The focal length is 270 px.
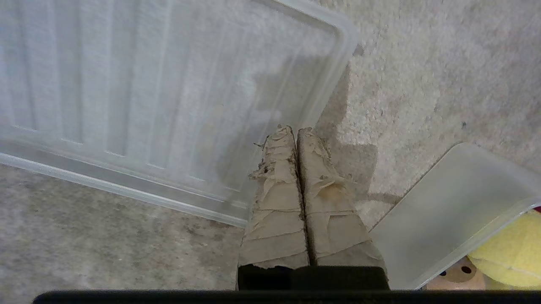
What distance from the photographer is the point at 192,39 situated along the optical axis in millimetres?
171

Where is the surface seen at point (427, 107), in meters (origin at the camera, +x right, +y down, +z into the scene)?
(0.109, -0.031, 0.188)

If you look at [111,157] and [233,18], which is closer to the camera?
[233,18]

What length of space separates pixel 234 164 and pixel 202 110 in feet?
0.17

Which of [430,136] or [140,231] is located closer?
[430,136]

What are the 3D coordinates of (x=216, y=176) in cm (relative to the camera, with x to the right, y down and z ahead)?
(-4.6, 2.0, 22.5)

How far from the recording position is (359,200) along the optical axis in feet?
0.77

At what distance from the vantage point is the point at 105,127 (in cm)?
20.6

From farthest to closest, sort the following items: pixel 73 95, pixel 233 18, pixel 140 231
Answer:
pixel 140 231 → pixel 73 95 → pixel 233 18

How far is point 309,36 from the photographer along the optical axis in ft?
0.55

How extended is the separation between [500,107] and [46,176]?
1.184 feet

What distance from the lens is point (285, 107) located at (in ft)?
0.63

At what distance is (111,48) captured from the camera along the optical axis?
176 millimetres

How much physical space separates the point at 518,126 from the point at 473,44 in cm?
7.6

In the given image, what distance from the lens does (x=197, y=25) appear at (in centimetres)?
16.7

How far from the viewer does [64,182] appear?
0.774 ft

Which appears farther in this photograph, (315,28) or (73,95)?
(73,95)

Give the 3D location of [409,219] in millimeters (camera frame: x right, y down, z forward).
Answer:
(114, 55, 222)

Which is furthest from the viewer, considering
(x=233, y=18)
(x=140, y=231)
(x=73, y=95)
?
(x=140, y=231)

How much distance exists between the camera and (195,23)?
0.17 metres

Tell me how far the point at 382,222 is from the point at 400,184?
44 mm

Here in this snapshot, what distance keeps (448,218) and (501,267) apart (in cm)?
5.4

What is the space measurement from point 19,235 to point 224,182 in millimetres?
230
